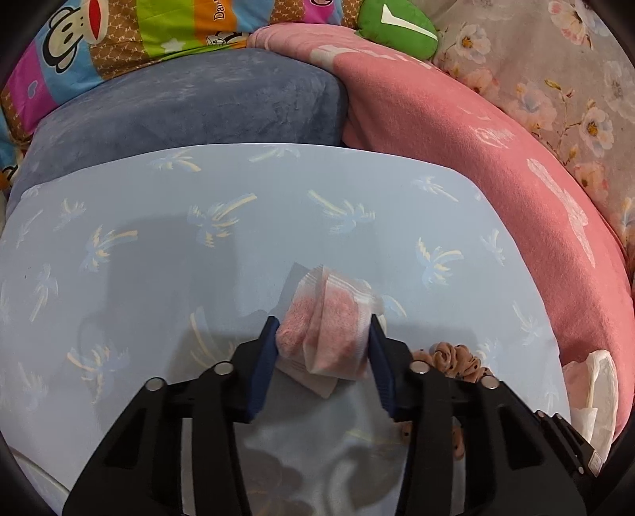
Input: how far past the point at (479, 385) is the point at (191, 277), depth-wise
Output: 2.7 inches
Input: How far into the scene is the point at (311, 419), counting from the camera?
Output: 4.1 inches
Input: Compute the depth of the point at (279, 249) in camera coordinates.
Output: 6.0 inches
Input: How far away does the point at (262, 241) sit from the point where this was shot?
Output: 6.0 inches
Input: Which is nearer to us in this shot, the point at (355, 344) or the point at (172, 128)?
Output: the point at (355, 344)
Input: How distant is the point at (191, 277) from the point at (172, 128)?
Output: 11.4 inches
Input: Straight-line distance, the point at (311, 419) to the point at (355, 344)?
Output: 1.9 inches
